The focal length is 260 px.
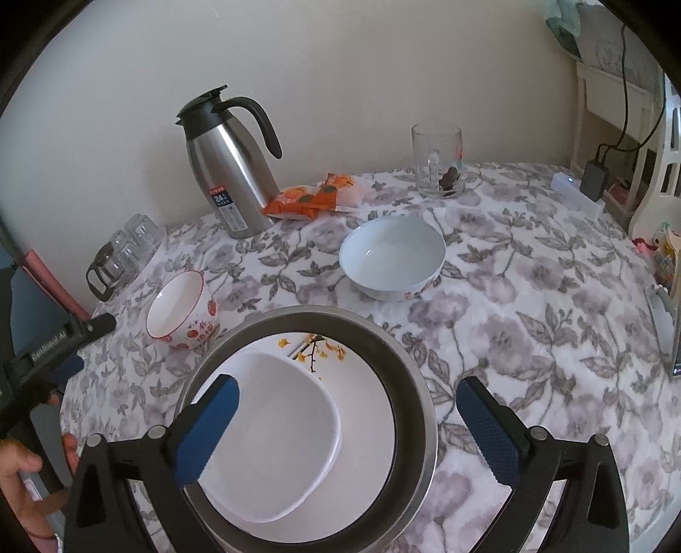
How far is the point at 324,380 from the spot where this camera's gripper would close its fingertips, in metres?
0.09

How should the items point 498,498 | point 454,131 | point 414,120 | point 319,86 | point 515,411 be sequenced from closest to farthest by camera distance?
1. point 498,498
2. point 515,411
3. point 454,131
4. point 319,86
5. point 414,120

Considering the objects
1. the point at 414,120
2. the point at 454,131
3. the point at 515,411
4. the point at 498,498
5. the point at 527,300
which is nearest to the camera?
the point at 498,498

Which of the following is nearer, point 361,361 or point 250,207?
point 361,361

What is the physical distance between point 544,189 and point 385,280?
38.3cm

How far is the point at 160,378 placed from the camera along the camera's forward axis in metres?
0.30

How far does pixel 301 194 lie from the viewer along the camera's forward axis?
0.42 m

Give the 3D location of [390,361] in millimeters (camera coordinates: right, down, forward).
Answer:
(34, 47, 193)

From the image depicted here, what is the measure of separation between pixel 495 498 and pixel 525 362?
0.443 ft

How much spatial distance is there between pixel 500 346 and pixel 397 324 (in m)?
0.11

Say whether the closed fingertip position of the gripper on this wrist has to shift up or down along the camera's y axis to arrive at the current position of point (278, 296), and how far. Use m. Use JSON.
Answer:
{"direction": "up", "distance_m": 0.041}

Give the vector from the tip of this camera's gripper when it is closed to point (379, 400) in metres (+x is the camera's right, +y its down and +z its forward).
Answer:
(0.024, 0.036, 0.048)

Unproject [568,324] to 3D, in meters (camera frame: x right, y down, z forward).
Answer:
(0.253, 0.028, 0.214)

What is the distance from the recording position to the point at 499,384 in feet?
0.68

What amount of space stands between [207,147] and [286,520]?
0.47 metres

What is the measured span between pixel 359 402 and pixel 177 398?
0.854ft

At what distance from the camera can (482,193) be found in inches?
14.72

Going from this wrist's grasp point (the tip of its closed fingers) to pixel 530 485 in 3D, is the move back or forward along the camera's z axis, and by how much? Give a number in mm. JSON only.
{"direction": "back", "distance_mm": 89}

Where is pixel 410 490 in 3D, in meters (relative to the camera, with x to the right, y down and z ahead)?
(0.042, 0.123, 0.132)

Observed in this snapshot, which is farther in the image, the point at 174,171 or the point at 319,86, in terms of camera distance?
the point at 174,171

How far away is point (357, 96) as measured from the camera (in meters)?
0.39

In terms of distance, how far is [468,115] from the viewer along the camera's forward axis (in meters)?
0.40

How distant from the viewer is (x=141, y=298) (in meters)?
0.45

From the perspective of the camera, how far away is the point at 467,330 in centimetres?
24.9

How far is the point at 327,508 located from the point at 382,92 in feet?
1.96

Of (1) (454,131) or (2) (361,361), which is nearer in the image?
(2) (361,361)

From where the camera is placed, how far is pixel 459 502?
0.506 feet
